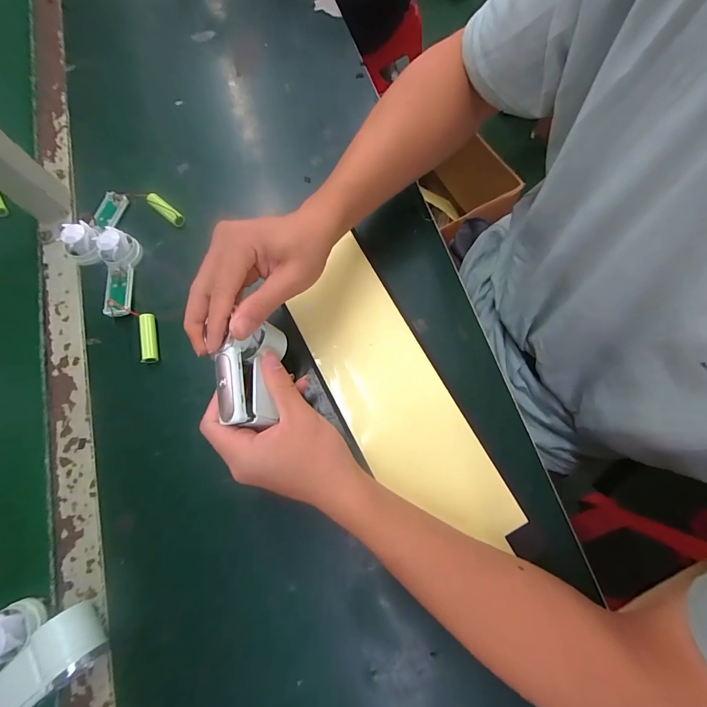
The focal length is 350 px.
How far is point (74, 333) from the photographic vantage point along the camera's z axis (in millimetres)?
375

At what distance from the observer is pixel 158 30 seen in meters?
0.494

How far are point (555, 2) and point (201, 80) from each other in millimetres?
436

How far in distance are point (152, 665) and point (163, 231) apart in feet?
1.359

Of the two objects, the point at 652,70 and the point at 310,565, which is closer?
the point at 652,70

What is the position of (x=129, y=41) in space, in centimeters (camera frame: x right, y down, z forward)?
(-31.6, -44.0, 49.7)

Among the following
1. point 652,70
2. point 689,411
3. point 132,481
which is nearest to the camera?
point 652,70

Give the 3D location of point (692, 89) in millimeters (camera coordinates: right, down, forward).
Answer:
(171, -133, 177)

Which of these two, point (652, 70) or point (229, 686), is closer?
point (652, 70)

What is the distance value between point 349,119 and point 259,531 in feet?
1.589

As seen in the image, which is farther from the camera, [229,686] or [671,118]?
[229,686]

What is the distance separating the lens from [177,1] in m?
0.513

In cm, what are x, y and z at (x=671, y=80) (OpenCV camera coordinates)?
(16.6, -14.3, 18.4)

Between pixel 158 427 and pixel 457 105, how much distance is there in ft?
1.368

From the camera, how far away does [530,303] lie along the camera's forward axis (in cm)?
36.0

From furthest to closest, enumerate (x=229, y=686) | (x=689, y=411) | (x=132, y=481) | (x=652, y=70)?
(x=132, y=481)
(x=229, y=686)
(x=689, y=411)
(x=652, y=70)

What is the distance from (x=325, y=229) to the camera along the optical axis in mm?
291

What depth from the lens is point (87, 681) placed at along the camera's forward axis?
0.945 ft

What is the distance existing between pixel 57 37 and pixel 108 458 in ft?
1.982

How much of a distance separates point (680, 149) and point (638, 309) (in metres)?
0.102

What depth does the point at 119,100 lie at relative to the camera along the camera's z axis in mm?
459

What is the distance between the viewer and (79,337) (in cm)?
37.4

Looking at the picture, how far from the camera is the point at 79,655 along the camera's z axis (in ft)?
0.870
